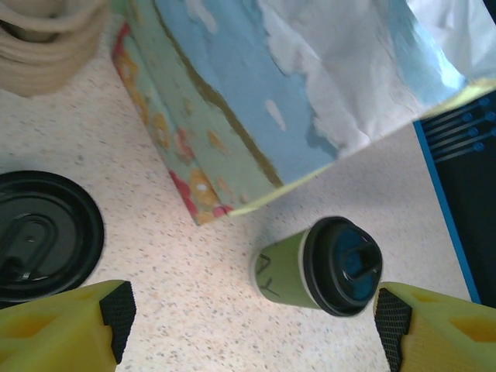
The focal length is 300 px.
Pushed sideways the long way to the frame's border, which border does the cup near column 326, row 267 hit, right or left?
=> Left.
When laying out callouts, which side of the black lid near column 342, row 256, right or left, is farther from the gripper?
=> Right.
